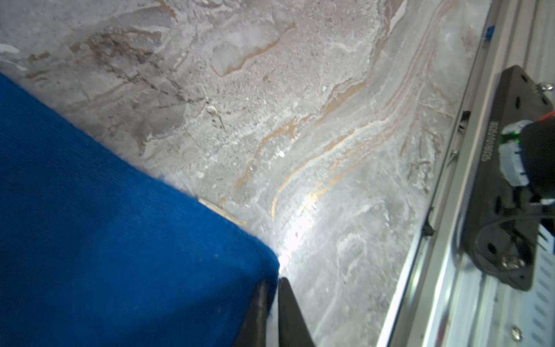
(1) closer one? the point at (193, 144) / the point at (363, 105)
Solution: the point at (193, 144)
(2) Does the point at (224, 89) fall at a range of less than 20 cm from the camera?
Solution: yes
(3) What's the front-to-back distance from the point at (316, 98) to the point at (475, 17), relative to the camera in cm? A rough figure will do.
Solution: 8 cm
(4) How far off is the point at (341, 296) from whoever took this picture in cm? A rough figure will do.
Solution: 12 cm
